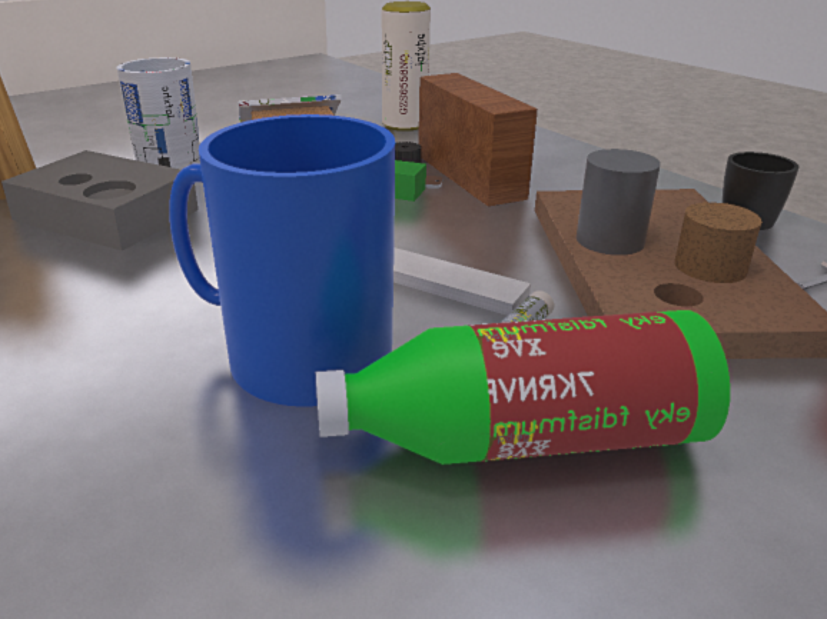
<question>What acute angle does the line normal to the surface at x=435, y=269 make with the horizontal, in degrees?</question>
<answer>90</answer>
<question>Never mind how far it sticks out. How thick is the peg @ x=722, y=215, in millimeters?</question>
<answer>45</answer>
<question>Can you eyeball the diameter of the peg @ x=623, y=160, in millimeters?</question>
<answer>48</answer>
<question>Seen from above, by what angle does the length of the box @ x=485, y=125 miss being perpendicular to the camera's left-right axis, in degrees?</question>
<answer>25</answer>
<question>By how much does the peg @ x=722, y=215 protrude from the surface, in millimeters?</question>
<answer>37</answer>
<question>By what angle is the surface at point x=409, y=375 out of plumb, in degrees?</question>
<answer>52</answer>
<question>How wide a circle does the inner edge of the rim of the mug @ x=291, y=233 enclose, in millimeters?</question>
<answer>90</answer>
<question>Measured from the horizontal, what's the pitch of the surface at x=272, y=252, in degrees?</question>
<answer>90</answer>
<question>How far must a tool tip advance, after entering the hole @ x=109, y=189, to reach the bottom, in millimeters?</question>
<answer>7</answer>
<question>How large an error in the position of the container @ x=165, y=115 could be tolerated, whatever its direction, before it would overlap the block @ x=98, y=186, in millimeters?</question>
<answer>44</answer>
